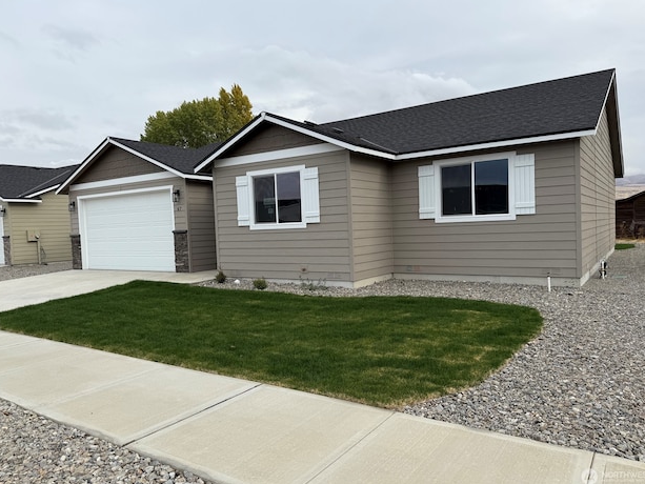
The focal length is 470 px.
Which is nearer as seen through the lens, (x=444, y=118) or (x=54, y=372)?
(x=54, y=372)

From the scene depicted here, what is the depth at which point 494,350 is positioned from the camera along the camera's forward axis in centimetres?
524

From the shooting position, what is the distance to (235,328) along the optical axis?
6914mm

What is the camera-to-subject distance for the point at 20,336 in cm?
730

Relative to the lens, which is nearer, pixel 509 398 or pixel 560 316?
pixel 509 398

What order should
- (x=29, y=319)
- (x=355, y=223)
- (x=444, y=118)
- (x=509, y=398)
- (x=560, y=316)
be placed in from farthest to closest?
(x=444, y=118) > (x=355, y=223) > (x=29, y=319) > (x=560, y=316) > (x=509, y=398)

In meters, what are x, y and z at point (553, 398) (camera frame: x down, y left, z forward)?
(1.29, -1.92, 3.90)

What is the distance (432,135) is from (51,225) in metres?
16.6

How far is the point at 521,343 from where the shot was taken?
5.53m

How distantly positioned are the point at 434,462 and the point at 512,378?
1.85 m

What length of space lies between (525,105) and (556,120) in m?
1.71

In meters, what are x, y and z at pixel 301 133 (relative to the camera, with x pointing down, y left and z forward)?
(-2.41, 0.46, 10.48)

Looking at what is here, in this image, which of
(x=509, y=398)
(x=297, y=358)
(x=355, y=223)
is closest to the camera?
(x=509, y=398)

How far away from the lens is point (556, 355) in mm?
5075

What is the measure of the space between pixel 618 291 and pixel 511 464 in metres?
7.42

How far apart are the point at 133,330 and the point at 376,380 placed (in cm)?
429

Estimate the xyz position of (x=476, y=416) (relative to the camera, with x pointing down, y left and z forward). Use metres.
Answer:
(1.34, -1.18, 3.62)

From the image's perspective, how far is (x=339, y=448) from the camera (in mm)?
3147

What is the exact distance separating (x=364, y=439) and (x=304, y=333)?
10.6 ft

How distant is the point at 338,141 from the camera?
966cm

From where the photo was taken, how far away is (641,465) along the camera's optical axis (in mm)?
2788

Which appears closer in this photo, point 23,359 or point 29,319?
point 23,359

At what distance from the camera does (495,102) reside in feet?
39.5
